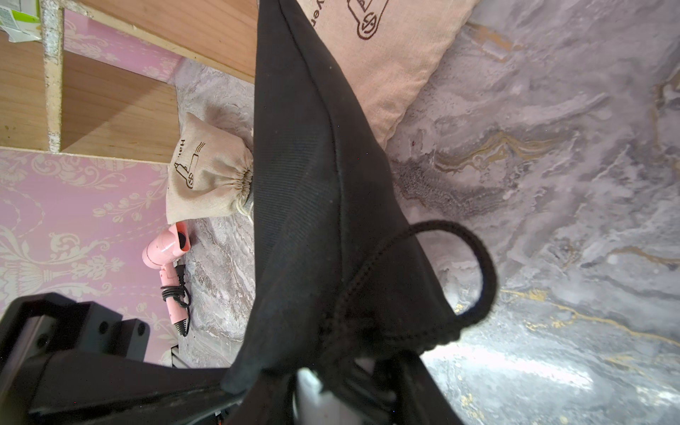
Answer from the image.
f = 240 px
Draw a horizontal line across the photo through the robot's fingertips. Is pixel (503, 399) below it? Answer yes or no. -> yes
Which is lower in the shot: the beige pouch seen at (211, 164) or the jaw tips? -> the jaw tips
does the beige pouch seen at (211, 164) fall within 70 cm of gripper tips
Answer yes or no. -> yes
